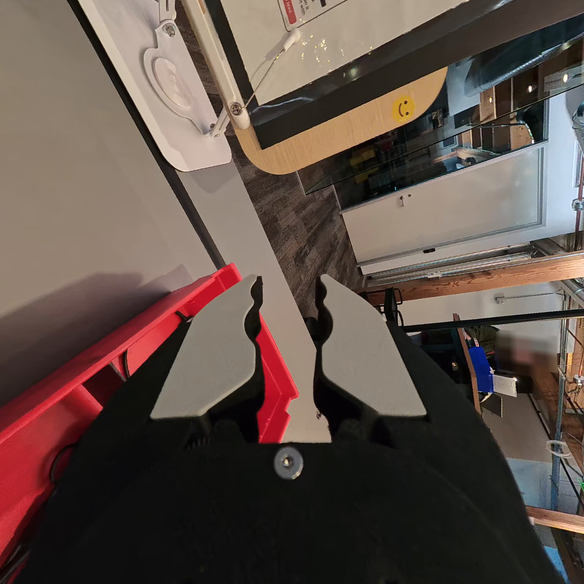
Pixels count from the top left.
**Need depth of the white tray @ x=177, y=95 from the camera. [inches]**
About 14.1 in

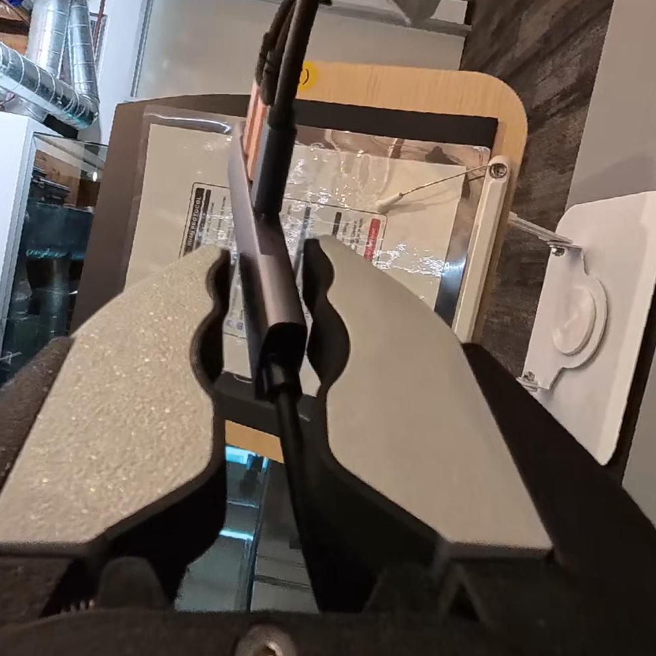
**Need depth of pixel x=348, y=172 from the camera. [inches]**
About 17.2 in

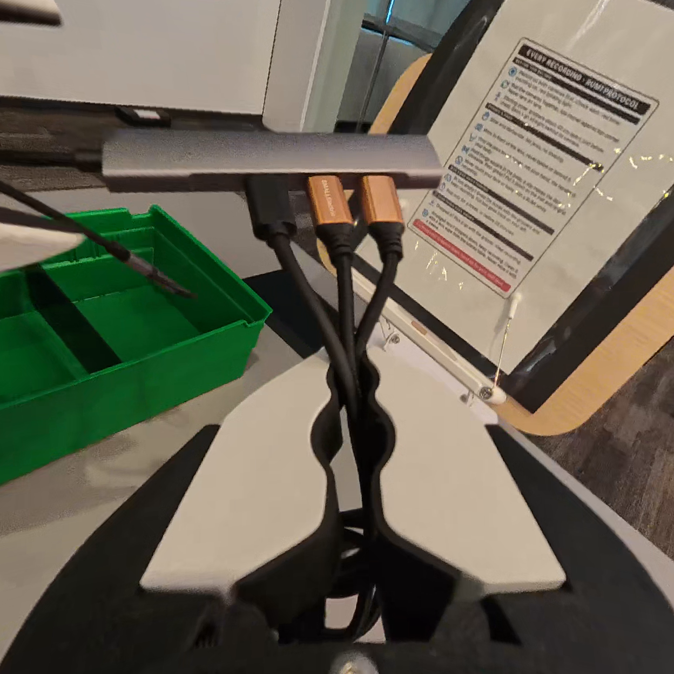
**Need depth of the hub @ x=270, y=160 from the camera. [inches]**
About 5.6 in

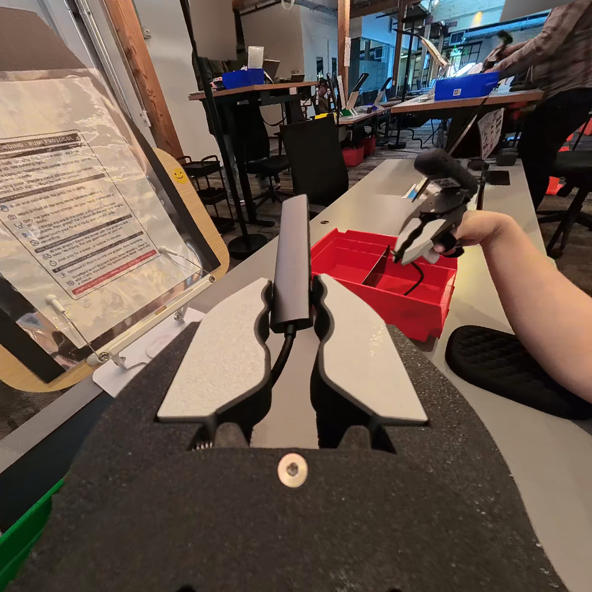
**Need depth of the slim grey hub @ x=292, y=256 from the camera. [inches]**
About 5.9 in

